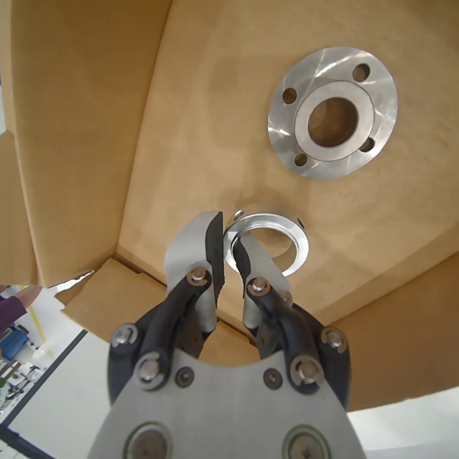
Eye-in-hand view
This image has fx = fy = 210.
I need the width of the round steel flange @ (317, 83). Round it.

2 in.

